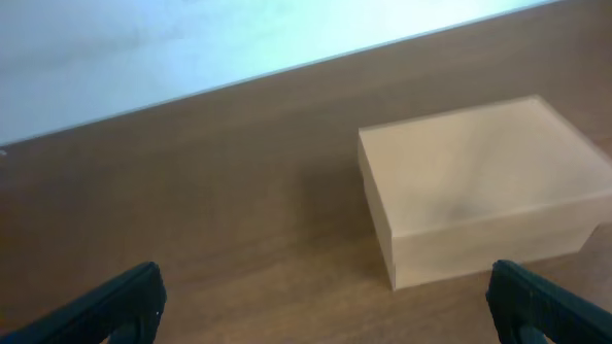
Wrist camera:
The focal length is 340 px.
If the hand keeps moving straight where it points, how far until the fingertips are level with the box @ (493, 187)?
About 6.5 inches.

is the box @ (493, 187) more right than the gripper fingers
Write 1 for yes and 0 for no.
1

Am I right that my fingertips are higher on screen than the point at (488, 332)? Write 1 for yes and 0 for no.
1.

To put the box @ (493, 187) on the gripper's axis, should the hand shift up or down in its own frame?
Down.

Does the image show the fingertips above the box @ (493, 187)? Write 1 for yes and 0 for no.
0.

